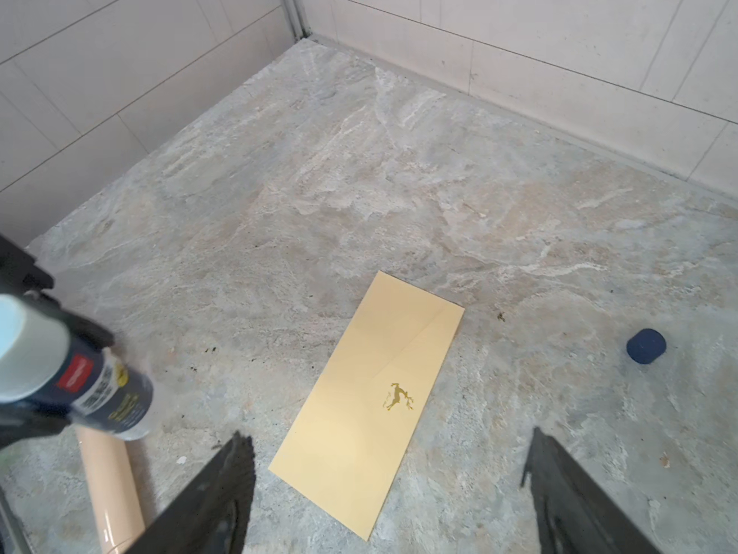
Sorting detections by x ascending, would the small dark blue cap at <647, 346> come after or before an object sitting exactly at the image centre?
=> after
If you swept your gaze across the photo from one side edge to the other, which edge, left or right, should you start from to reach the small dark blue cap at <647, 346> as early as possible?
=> right
